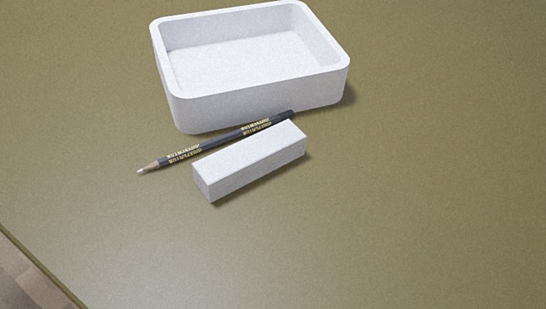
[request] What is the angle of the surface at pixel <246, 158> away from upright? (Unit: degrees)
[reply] 90 deg
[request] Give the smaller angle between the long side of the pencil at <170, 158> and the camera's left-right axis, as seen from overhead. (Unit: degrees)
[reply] 31 deg
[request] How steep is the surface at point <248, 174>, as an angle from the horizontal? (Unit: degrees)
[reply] 90 deg
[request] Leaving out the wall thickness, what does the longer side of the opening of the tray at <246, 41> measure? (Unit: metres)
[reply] 0.146 m
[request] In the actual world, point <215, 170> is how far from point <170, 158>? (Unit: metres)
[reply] 0.048 m
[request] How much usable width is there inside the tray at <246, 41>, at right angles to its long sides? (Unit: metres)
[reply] 0.112 m
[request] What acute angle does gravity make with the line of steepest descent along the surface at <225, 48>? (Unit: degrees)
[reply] 90 deg
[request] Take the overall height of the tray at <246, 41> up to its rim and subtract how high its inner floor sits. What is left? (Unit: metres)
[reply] 0.032 m
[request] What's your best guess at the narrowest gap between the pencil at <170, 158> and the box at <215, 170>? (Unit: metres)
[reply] 0.017 m
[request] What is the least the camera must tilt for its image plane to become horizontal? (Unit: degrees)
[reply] 42 deg
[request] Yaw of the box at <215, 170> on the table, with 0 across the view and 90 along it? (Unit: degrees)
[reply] 35 deg
